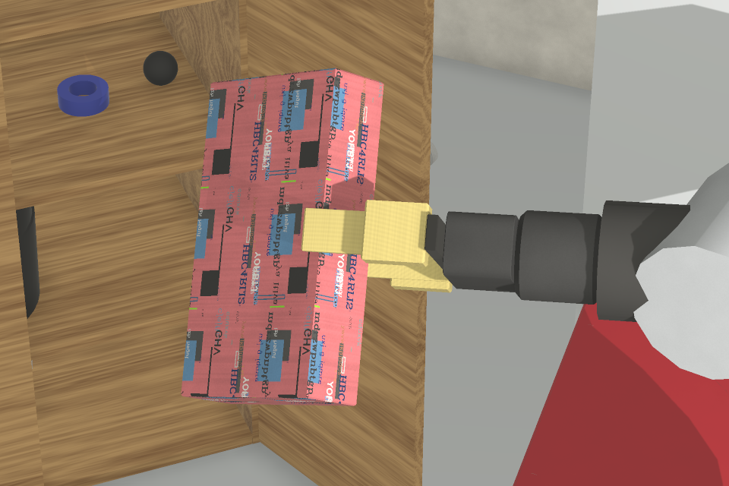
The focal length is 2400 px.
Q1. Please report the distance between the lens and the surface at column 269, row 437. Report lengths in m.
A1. 2.88

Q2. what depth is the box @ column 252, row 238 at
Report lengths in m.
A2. 1.28

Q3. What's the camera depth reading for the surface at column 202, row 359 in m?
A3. 1.29

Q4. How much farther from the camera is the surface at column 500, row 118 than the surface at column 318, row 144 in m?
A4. 2.22

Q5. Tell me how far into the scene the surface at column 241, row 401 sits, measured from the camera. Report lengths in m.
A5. 1.30

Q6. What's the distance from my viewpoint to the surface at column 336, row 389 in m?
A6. 1.25

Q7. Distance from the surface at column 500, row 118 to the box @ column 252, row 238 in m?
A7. 2.22

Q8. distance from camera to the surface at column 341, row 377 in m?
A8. 1.25

